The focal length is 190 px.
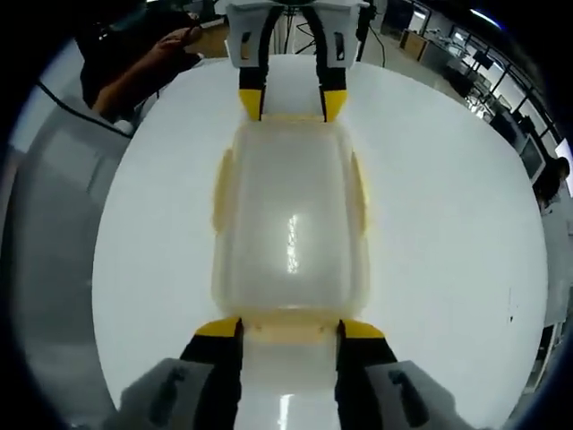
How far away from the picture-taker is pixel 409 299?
0.405 ft

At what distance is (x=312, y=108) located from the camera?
0.599 feet

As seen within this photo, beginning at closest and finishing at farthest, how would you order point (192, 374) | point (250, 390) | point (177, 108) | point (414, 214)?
point (192, 374) → point (250, 390) → point (414, 214) → point (177, 108)

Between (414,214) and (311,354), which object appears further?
(414,214)

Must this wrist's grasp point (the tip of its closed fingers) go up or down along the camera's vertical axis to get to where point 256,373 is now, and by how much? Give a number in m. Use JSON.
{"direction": "down", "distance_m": 0.050}

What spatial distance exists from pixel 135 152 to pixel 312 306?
0.880 feet

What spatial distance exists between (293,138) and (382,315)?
0.174 metres

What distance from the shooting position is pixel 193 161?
0.525 feet

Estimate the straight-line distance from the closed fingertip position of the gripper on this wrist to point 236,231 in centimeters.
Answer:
7.2

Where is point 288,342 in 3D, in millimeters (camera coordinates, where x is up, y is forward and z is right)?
(-75, 109, 0)

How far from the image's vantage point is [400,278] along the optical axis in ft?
0.423

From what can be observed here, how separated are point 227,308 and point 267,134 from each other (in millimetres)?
153

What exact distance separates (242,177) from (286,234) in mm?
58

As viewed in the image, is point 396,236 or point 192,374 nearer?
point 192,374

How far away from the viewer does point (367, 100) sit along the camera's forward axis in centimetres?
19.4

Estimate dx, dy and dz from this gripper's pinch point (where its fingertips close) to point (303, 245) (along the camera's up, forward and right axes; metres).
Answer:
(0.045, 0.003, -0.001)

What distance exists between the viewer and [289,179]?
150 mm

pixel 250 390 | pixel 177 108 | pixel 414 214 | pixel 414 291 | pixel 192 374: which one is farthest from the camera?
pixel 177 108

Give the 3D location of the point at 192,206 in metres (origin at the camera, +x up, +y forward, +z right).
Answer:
(0.020, 0.146, -0.081)

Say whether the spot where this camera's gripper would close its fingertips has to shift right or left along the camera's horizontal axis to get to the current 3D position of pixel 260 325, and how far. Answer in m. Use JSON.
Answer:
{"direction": "left", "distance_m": 0.029}

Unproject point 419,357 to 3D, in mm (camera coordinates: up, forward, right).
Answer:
(-113, 106, 116)

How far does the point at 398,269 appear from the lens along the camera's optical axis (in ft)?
0.430

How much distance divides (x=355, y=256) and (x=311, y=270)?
0.037 m

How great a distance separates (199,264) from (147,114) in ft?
0.902

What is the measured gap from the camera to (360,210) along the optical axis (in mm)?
145

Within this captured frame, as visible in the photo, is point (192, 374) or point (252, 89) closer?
point (192, 374)

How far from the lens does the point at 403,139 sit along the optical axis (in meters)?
0.174
